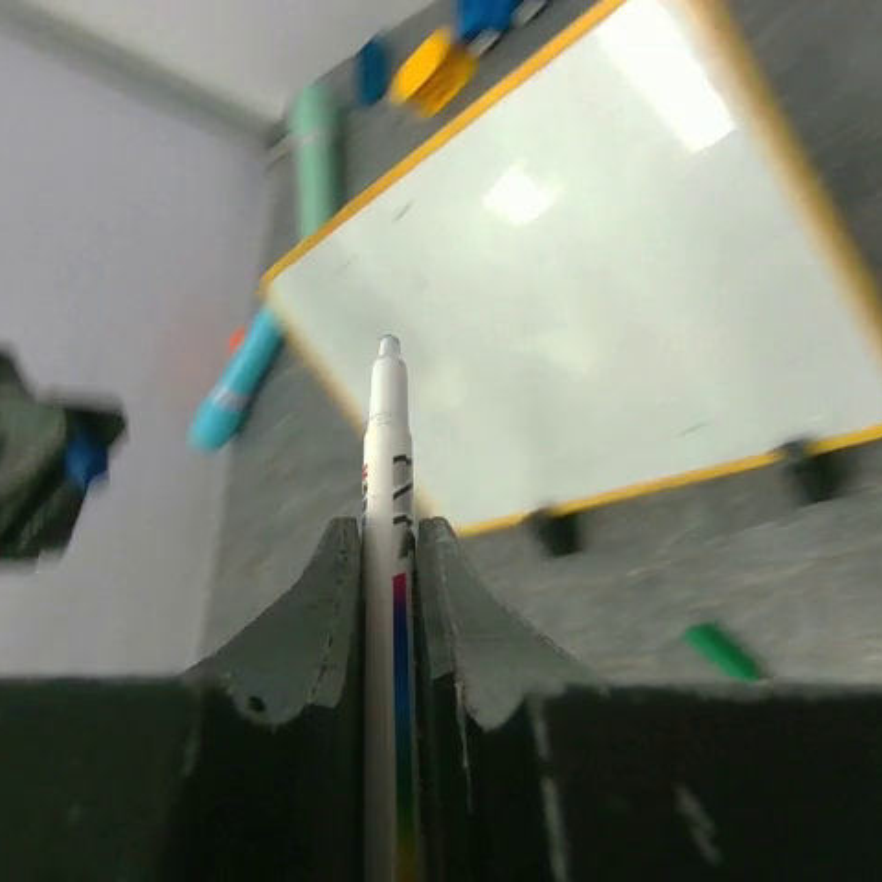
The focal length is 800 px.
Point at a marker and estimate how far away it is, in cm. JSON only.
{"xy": [386, 436], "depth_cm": 15.4}
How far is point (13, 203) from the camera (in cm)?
79.7
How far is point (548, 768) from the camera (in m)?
0.032
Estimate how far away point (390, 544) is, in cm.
12.6
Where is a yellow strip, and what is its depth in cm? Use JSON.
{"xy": [739, 74], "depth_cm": 28.3}
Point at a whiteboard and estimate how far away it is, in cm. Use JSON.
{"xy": [598, 252], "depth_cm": 35.4}
